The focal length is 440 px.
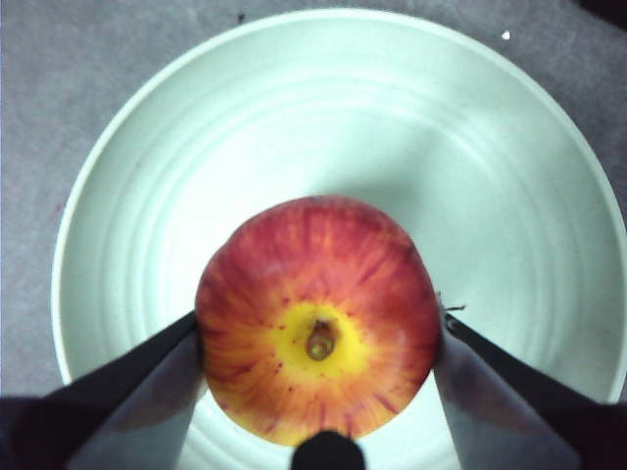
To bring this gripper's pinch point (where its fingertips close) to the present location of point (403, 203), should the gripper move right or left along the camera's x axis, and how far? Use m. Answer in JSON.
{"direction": "right", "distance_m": 0.033}

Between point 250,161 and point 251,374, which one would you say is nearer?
point 251,374

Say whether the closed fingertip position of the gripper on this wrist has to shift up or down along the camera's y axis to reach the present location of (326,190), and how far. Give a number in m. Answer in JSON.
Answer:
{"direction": "up", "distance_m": 0.043}

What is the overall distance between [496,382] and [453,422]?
0.087 ft

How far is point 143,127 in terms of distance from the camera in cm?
16.0

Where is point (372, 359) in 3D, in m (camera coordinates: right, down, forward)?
(0.012, 0.030, 0.105)

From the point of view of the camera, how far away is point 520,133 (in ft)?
0.521

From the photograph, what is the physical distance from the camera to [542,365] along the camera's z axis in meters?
0.167

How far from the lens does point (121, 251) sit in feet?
0.555

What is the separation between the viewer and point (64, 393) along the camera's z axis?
0.080 m

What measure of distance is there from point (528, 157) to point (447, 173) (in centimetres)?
2.9

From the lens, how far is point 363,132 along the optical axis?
6.85 inches

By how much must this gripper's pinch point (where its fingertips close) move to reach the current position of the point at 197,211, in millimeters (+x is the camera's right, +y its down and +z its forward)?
(-49, -35, 42)

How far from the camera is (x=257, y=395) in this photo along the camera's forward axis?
4.23 inches

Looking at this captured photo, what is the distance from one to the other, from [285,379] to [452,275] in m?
0.090

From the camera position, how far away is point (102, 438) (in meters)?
0.074

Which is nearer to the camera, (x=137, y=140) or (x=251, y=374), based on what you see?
(x=251, y=374)

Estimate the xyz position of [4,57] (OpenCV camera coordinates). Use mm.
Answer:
(-136, -76, 188)

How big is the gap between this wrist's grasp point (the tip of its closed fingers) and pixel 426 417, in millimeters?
70

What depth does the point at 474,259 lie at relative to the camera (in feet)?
0.562

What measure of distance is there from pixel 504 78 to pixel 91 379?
5.96 inches

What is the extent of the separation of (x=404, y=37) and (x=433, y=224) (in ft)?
0.227

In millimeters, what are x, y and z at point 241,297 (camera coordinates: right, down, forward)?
(-19, 15, 104)

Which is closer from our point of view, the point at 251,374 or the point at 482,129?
the point at 251,374
